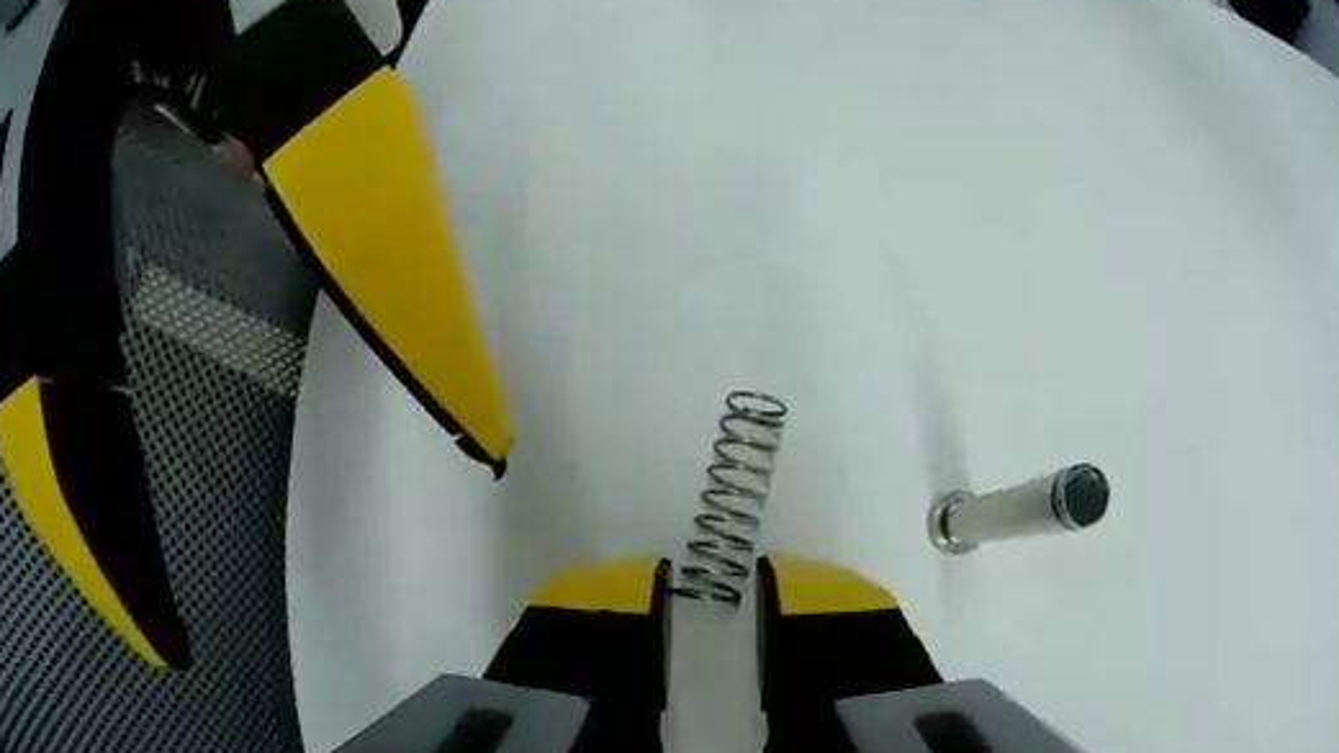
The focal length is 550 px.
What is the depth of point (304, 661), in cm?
10.8
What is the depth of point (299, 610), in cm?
11.5
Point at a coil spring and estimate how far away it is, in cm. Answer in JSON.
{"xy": [715, 569], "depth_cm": 12.0}
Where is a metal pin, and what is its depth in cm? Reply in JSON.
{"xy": [1065, 499], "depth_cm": 7.2}
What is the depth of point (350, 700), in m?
0.10
